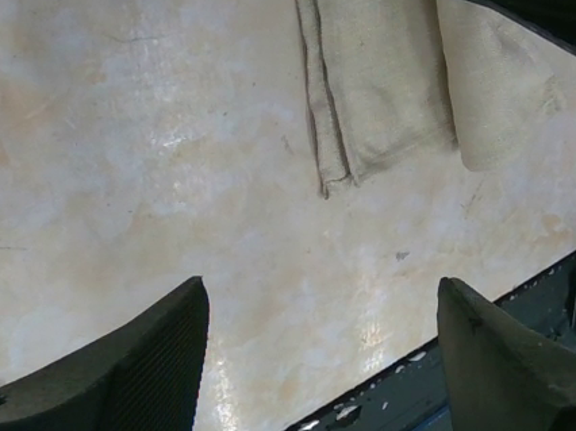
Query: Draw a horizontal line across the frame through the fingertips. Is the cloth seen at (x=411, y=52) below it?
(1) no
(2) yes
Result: (1) no
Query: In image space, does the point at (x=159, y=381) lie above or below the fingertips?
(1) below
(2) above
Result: (1) below
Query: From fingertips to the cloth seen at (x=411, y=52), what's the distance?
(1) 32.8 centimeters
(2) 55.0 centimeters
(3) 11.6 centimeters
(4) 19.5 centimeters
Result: (4) 19.5 centimeters
